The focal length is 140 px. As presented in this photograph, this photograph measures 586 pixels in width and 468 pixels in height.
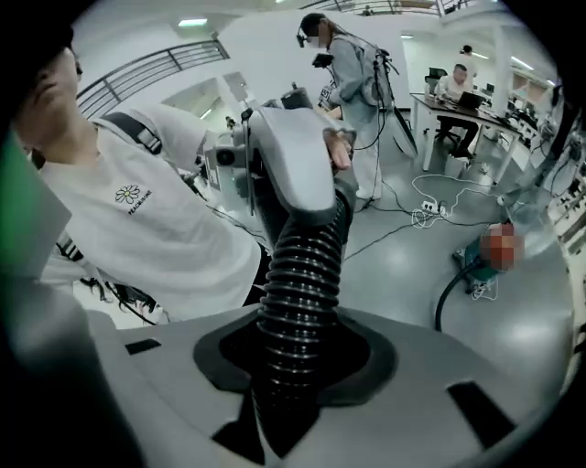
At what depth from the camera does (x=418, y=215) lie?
3.554 ft
